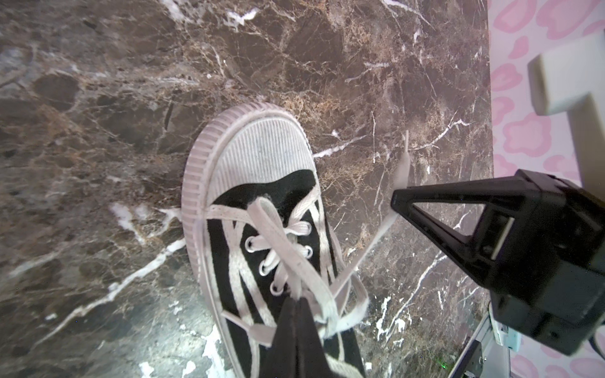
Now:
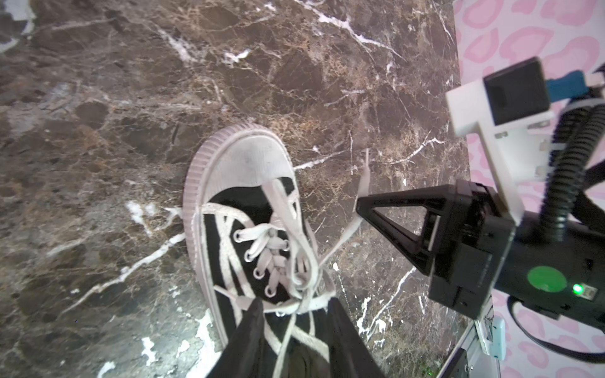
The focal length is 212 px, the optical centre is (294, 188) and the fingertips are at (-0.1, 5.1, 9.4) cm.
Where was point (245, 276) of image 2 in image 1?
[261, 294]
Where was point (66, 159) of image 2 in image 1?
[25, 151]
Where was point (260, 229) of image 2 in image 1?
[277, 235]
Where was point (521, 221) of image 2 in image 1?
out of view
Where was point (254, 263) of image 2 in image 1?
[270, 276]
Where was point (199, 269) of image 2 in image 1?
[204, 285]
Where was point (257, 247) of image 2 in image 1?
[274, 257]
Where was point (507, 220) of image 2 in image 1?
out of view
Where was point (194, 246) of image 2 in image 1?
[197, 258]
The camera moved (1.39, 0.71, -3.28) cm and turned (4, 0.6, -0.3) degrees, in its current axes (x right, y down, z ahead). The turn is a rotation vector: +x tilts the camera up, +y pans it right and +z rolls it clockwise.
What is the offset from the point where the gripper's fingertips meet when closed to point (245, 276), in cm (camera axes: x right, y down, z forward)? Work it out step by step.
Same point in image 1: (261, 294)
Lens distortion: small
Corrected for the turn = (261, 294) rotated by (-4, -0.6, 0.3) degrees = (257, 313)
Parallax in y = 313 - 276 = 37 px
Pixels from centre = 313 - 188 = 125 px
Depth = (focal length · move down - pixels from centre · move ahead) / parallax = (212 · 0.71 - 125 · (-3.28)) / 37 = (150.52 - (-410)) / 37 = 560.52 / 37 = 15.1 cm
Right of the camera ≈ -3.5 cm
Down from the camera ≈ 5.8 cm
Offset = (right, down, depth) - fingertips = (-3.5, 5.8, 15.1) - (-0.1, 5.1, 9.4) = (-3.4, 0.7, 5.7) cm
Would the fingertips close on that exact spot? no
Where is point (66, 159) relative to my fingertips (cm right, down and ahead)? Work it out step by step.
Same point in image 1: (25, 151)
Lens distortion: small
Corrected for the turn = (25, 151) rotated by (-4, -0.6, 0.3) degrees = (22, 164)
Parallax in x = 22 - 66 = -44 px
Pixels from centre = 22 - 294 = -272 px
Depth = (focal length · move right - pixels from centre · move ahead) / parallax = (212 · 1.39 - (-272) · (-3.28)) / (-44) = (294.68 - 892.16) / (-44) = -597.48 / (-44) = 13.6 cm
Right of the camera = (x - centre x) · depth / focal length = (66 - 294) · 13.6 / 212 = -14.6 cm
Down from the camera = (y - centre y) · depth / focal length = (159 - 188) · 13.6 / 212 = -1.9 cm
Offset = (right, down, depth) - fingertips = (-14.6, -1.9, 13.6) - (-0.1, 5.1, 9.4) = (-14.5, -7.0, 4.2) cm
Would the fingertips close on that exact spot? no
